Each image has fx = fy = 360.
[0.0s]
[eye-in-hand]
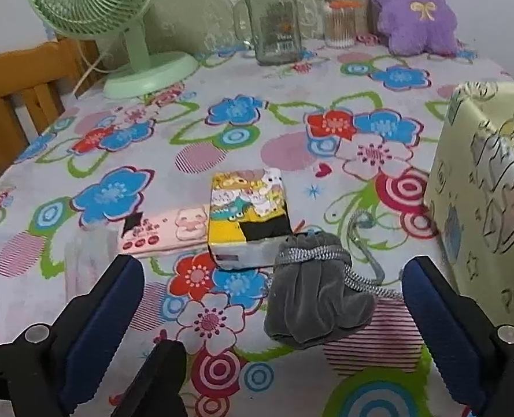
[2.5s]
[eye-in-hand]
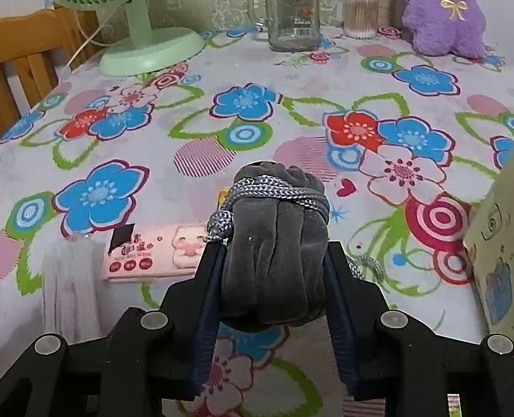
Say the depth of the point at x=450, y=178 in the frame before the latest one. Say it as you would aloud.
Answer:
seventeen centimetres
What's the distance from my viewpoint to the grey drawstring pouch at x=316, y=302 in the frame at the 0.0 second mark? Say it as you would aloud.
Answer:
seventeen centimetres
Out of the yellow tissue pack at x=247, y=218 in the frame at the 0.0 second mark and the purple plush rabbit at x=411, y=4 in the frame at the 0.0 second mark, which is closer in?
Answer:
the yellow tissue pack
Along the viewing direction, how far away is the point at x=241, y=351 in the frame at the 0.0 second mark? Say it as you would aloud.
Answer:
eighteen centimetres
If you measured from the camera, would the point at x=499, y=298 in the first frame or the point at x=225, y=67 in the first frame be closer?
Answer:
the point at x=499, y=298 in the first frame
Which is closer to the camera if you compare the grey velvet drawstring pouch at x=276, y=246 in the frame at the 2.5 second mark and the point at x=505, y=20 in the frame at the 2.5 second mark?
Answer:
the grey velvet drawstring pouch at x=276, y=246 in the frame at the 2.5 second mark
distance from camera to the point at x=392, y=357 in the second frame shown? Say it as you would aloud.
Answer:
seven centimetres
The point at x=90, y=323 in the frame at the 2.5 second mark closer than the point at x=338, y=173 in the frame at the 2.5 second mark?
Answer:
yes
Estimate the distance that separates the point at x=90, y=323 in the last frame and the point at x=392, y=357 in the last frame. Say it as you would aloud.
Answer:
fifteen centimetres
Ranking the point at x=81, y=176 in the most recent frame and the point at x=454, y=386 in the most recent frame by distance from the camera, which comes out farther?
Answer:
the point at x=81, y=176 in the most recent frame
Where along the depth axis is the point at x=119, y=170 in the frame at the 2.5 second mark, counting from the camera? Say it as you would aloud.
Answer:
twenty-nine centimetres
